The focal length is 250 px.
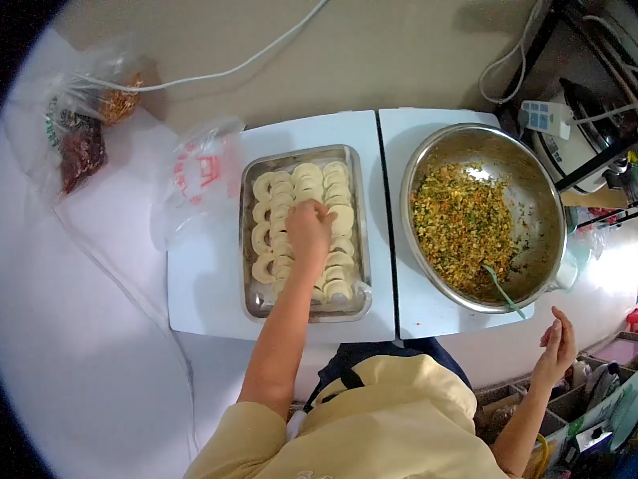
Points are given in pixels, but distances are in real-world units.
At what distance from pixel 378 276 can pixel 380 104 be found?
457 millimetres

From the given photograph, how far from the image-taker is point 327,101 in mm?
604

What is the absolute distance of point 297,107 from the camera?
2.006ft

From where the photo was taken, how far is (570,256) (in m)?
0.875

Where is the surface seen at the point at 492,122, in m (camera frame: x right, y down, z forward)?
(0.436, -0.313, 0.463)

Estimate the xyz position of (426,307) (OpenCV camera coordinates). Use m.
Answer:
(0.215, 0.137, 0.447)

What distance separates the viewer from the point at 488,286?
15.46 inches

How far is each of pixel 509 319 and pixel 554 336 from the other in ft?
0.659

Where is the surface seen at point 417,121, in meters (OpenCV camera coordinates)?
(0.225, -0.284, 0.499)

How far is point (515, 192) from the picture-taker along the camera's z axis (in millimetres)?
417

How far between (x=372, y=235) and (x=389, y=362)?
9.95 inches

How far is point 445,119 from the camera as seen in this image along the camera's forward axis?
0.486m

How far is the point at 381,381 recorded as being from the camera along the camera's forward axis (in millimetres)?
329

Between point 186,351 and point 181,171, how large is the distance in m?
0.502

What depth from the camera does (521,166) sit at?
41.2 centimetres

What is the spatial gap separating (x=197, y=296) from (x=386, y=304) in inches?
18.81

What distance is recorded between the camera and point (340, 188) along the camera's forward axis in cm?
50.2

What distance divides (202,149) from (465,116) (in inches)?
27.23
